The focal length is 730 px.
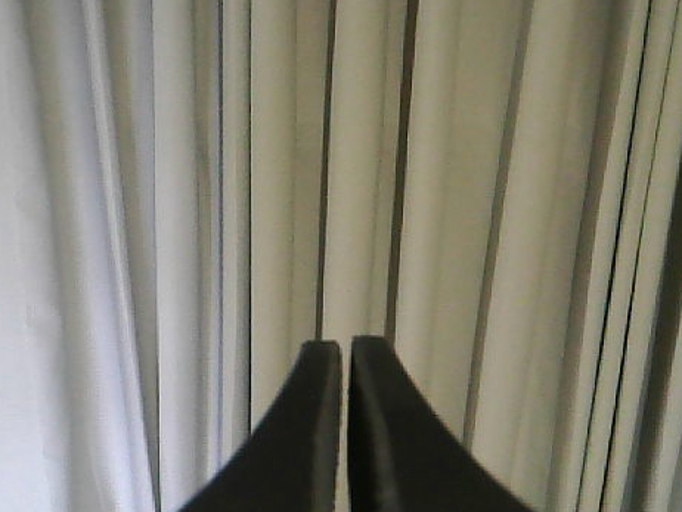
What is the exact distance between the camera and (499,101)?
3.332ft

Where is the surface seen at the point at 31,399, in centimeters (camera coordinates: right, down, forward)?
(-40.6, 18.7, 98.7)

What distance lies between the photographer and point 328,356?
0.109 m

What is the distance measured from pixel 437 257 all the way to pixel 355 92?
27.0cm

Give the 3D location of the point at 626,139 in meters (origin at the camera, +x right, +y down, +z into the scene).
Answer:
(0.386, -0.158, 0.985)

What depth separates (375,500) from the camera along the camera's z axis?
0.081 m

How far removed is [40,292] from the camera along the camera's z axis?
955 mm

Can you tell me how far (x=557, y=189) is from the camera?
3.447ft

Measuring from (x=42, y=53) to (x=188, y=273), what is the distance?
35.1 cm

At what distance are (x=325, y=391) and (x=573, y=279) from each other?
106.6 centimetres

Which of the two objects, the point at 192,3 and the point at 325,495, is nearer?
the point at 325,495

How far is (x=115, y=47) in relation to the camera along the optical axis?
94.1cm

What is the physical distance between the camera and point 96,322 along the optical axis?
1.058 metres

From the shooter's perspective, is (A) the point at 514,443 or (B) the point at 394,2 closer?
(B) the point at 394,2

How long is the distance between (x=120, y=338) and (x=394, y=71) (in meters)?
0.548

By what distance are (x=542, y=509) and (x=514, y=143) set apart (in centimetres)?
62.3

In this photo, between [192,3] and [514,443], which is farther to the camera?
[514,443]

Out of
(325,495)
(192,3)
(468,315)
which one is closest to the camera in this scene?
(325,495)

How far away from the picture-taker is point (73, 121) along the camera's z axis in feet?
3.152

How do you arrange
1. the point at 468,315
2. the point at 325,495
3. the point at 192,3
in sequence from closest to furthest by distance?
the point at 325,495 → the point at 192,3 → the point at 468,315

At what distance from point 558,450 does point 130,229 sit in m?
0.733

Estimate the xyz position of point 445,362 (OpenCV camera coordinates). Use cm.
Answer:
(16.0, 16.2, 113.7)

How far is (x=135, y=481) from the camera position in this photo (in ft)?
3.721
